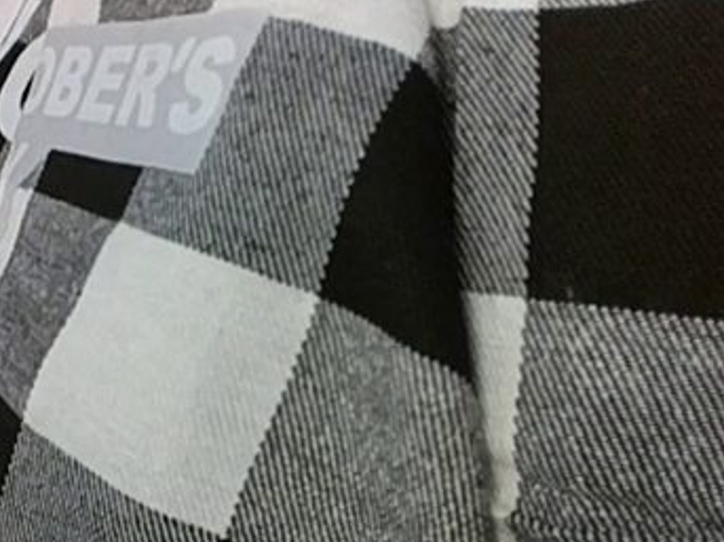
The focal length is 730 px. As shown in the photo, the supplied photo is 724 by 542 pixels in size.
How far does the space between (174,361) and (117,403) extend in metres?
0.011

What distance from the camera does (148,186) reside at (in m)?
0.106

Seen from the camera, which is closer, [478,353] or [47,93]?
[478,353]

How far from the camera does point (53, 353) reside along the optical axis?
0.348ft

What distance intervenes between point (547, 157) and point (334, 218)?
0.028 meters

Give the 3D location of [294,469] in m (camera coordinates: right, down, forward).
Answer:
(-0.008, 0.023, 0.083)

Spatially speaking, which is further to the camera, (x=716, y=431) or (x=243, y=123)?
(x=243, y=123)

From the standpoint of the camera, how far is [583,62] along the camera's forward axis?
0.291 ft

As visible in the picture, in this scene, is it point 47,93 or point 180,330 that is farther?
point 47,93

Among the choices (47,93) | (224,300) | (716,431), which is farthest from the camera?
(47,93)

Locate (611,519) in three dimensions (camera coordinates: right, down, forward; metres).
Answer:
(0.028, 0.026, 0.073)

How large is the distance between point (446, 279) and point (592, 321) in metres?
0.019

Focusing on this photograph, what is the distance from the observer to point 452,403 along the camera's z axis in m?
0.082

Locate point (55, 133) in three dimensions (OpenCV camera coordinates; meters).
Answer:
(-0.062, -0.029, 0.138)

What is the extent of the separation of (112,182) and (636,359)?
0.084m

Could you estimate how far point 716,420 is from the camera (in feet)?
0.231

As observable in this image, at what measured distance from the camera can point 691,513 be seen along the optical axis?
69mm

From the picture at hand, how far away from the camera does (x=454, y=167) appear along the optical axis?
95 millimetres

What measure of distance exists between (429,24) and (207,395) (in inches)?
2.38

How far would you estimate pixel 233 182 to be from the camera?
0.314 feet

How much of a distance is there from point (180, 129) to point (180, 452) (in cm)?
4.8

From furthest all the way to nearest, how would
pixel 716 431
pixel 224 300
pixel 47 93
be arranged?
pixel 47 93
pixel 224 300
pixel 716 431

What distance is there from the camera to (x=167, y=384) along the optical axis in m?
0.092
